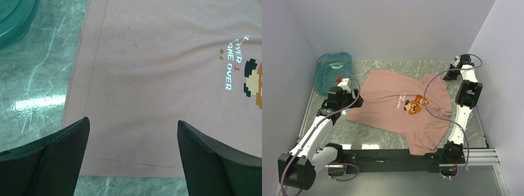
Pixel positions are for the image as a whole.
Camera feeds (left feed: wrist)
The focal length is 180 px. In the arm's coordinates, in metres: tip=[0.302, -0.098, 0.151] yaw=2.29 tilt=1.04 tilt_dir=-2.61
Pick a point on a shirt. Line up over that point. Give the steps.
Shirt: pixel (167, 61)
Going straight down, the gripper lands at: (110, 124)
Error right in the image ≈ 0.098 m
Error up in the image ≈ 0.114 m
Image right, in the arm's axes = (cos(yaw), sin(yaw)) = (cos(2.29), sin(2.29)) = (-0.659, 0.752)
Image up, in the arm's axes = (-sin(yaw), cos(yaw)) = (-0.752, -0.659)
Move = error right × image right + error up × image up = 0.098 × (-0.659, 0.752) + 0.114 × (-0.752, -0.659) = (-0.150, -0.001) m
Target = tip + move = (0.302, -0.098) + (-0.150, -0.001) = (0.152, -0.099) m
Length of the move = √((-0.150)² + (-0.001)²) = 0.150 m
Lined up to begin with (within 0.02 m)? 0.150 ≥ 0.02, so no
